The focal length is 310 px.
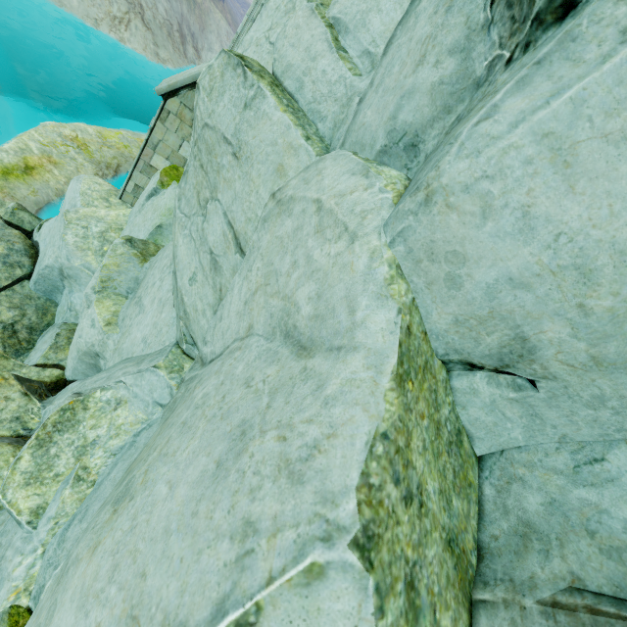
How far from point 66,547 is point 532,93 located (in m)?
3.64

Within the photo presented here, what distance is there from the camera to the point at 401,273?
0.98 metres

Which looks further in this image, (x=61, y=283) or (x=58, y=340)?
(x=61, y=283)

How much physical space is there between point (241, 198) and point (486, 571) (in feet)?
7.83

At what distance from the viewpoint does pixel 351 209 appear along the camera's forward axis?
1125mm

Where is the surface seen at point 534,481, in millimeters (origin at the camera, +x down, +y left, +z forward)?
(524, -689, 978)

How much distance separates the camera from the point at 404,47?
1144 mm

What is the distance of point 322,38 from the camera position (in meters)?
2.10

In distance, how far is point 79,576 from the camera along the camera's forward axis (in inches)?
39.4

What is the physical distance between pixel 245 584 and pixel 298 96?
260 centimetres

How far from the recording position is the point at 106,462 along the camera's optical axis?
9.39 ft

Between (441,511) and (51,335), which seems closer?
(441,511)

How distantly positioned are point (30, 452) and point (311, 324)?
313 cm

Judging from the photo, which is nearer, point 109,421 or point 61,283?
point 109,421

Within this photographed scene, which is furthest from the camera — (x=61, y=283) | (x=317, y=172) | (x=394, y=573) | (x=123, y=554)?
(x=61, y=283)

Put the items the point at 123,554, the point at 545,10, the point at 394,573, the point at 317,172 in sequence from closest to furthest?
the point at 394,573 → the point at 545,10 → the point at 123,554 → the point at 317,172

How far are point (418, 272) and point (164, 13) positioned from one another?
3992 centimetres

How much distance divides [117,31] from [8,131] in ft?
53.2

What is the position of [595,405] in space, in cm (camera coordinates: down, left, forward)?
(26, -79, 87)

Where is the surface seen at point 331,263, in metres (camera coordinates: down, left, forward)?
(-0.18, -0.06, 1.12)

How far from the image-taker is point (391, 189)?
110 cm

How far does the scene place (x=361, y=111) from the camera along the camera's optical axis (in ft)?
4.32

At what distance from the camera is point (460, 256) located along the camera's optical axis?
0.87 metres
